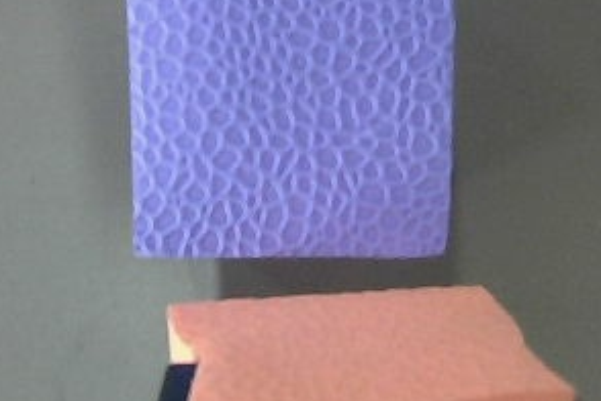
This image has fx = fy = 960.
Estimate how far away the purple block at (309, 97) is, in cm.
15.9
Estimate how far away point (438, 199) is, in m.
0.161
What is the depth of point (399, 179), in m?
0.160
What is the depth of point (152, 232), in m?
0.161
